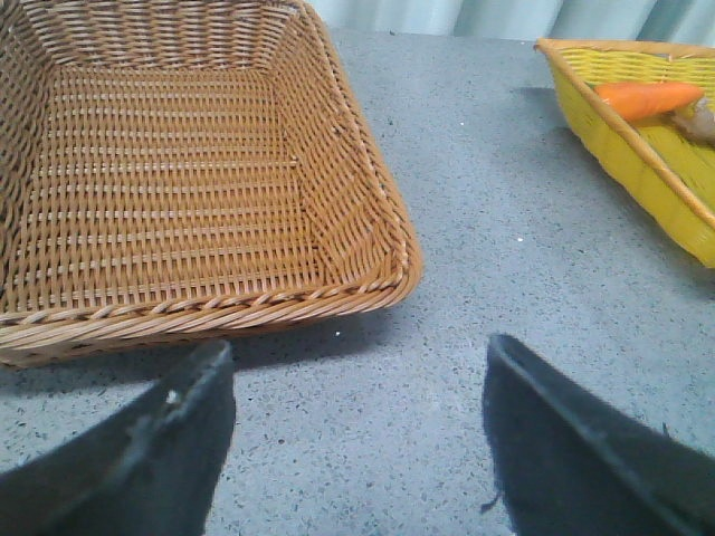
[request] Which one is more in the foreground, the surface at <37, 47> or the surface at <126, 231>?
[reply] The surface at <126, 231>.
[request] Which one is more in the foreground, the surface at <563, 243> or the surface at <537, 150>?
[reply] The surface at <563, 243>.
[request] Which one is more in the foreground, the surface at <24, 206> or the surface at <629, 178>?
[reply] The surface at <24, 206>.
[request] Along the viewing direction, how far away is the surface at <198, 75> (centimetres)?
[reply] Approximately 45.4 cm.
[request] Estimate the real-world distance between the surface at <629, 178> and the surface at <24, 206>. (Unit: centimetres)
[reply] Approximately 42.2 cm.
